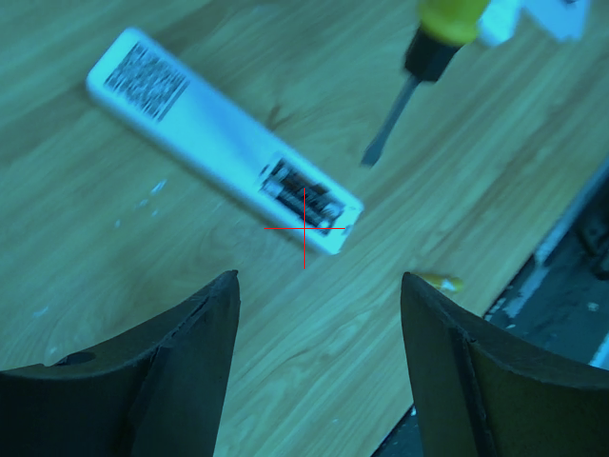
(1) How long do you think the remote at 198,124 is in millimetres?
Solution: 150 mm
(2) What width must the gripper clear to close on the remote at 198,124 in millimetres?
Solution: 38 mm
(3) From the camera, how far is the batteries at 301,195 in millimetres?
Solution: 224 mm
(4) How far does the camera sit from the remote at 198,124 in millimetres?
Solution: 198 mm
